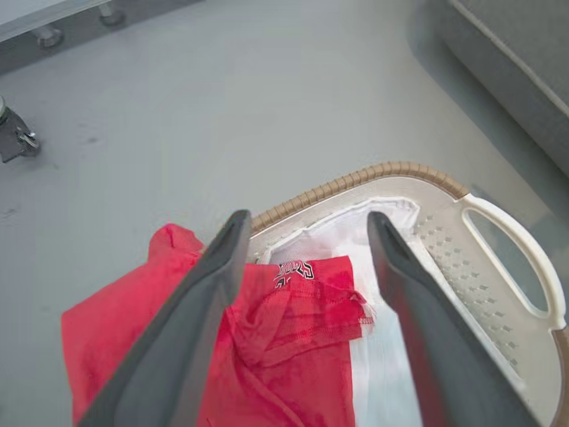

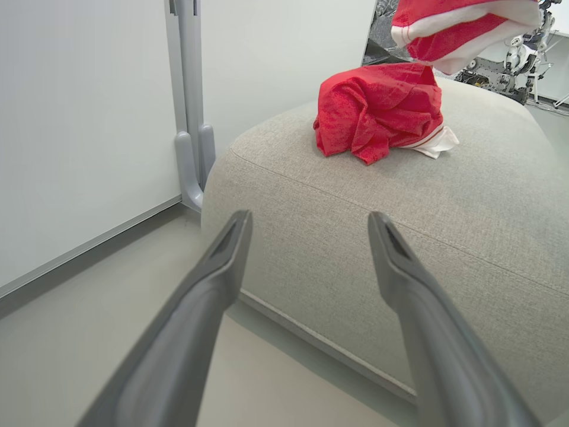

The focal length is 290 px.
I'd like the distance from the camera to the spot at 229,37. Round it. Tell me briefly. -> Somewhere near 65 centimetres.
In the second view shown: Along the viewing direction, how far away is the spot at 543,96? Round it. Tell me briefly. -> Maybe 274 centimetres.
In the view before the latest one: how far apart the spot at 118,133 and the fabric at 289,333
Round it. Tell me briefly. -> About 36 centimetres.
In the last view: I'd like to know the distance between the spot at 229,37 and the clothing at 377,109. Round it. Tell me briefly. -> Estimated: 47 centimetres.
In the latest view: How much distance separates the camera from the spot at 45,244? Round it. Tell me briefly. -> Depth: 52 centimetres.
